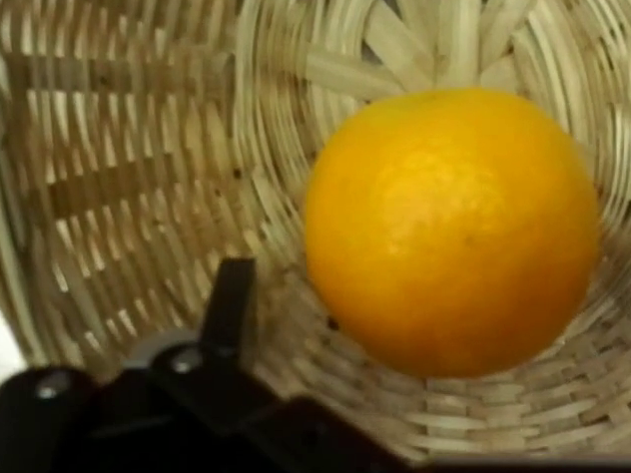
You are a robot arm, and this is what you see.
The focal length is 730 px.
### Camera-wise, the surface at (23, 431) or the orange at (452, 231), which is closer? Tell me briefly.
Going with the surface at (23, 431).

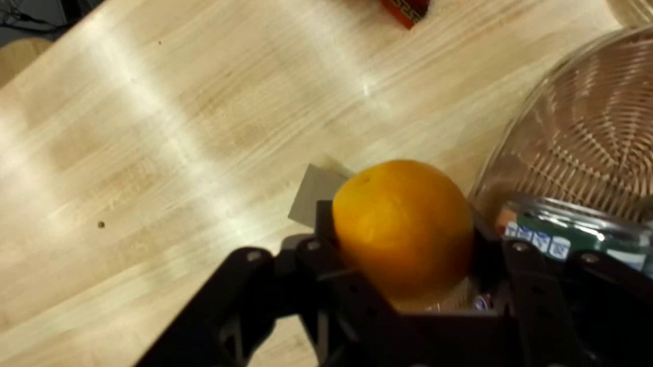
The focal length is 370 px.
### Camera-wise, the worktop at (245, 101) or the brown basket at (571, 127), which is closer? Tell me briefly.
Going with the brown basket.

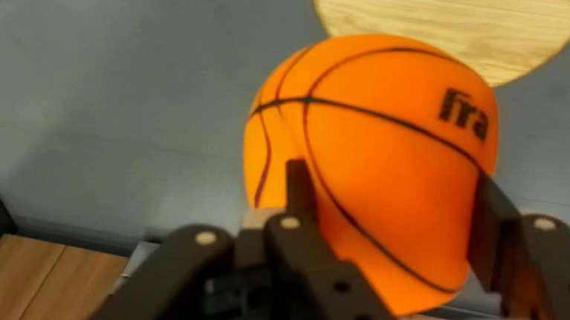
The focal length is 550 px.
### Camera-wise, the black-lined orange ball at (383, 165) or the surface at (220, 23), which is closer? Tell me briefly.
Going with the black-lined orange ball at (383, 165).

